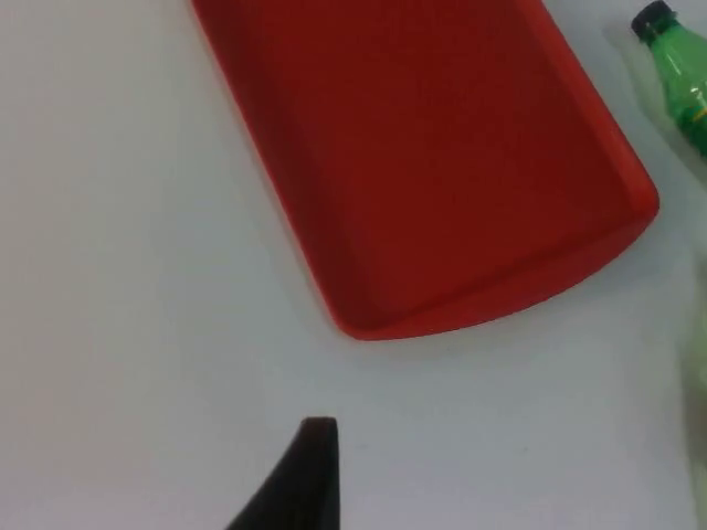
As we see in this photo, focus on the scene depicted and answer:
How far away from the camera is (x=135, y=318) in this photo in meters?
0.444

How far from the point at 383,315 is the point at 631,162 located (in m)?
0.220

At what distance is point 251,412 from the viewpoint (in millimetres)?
430

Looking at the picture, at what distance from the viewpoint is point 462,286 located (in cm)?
47.0

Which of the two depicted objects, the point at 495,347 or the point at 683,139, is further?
the point at 683,139

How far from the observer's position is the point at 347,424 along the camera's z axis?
0.433 metres

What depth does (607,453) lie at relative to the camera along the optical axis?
0.443 metres

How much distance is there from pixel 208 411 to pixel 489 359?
0.187m

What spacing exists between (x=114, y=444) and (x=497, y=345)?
0.254 meters

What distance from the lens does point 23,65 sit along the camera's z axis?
0.501 m

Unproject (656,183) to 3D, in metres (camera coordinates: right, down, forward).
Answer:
(0.225, -0.070, 0.513)

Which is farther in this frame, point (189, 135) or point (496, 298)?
point (189, 135)

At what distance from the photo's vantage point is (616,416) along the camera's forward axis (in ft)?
1.481

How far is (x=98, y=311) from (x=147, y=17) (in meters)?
0.236

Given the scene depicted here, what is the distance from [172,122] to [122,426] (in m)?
0.218

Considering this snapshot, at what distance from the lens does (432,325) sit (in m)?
0.443

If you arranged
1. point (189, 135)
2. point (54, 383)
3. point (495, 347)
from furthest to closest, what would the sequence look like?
point (189, 135), point (495, 347), point (54, 383)

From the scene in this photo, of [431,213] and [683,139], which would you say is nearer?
[431,213]

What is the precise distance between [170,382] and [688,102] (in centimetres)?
41.5

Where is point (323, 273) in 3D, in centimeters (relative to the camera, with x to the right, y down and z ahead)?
(-2.3, -0.3, 45.6)

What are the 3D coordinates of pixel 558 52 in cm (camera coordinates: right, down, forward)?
(15.8, -17.6, 53.6)

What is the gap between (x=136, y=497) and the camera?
1.339 feet

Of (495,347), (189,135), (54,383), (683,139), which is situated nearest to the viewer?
(54,383)
